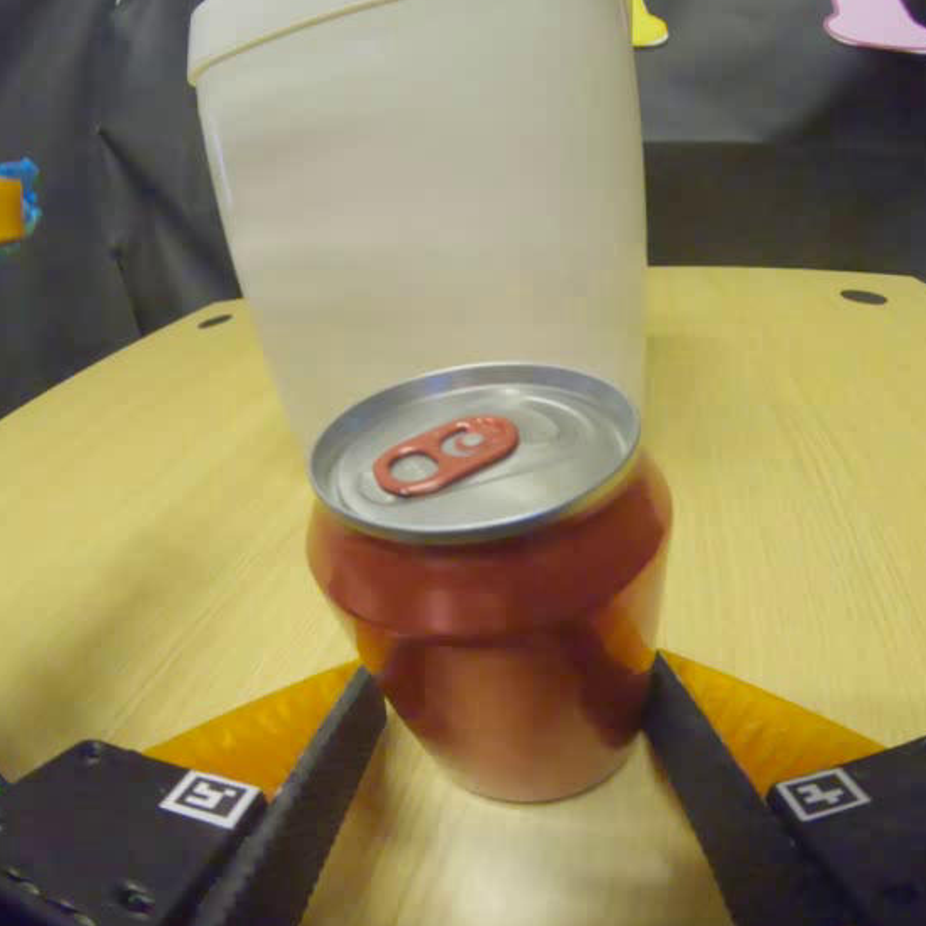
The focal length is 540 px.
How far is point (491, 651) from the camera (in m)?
0.079
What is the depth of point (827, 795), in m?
0.058
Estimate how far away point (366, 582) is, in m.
0.081
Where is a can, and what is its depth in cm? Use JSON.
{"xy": [486, 542], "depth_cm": 7.7}
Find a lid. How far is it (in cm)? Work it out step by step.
Position in the image: (486, 446)
Edges: (312, 464), (636, 441)
Apparent size = sqrt((636 - 312)^2 + (464 - 441)^2) = 325 px
Actual size ≈ 5.7 cm
Depth = focal length * actual size / apparent size = 540 * 5.7 / 325 = 9.5 cm
